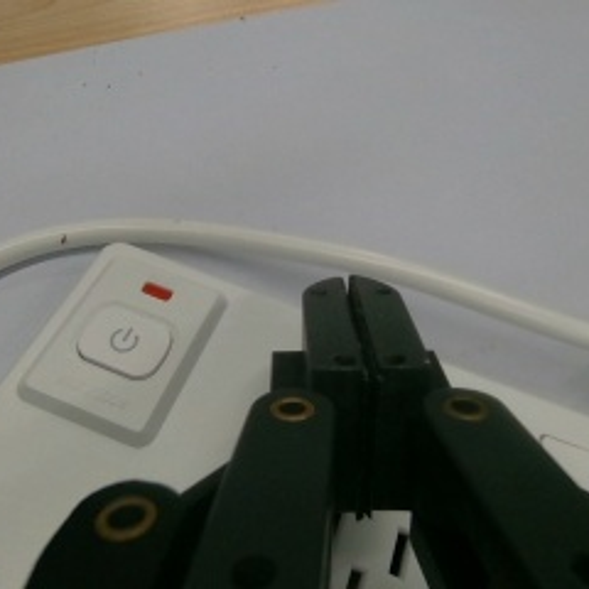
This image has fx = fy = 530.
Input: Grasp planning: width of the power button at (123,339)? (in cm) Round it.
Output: Just about 2 centimetres.
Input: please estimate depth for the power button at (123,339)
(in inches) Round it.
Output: I'd say 4 inches.
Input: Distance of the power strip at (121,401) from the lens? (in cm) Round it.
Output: I'd estimate 10 centimetres.
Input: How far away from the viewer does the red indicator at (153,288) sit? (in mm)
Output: Estimated at 118 millimetres.
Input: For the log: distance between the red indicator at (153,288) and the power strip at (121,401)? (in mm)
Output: 27 millimetres or so.
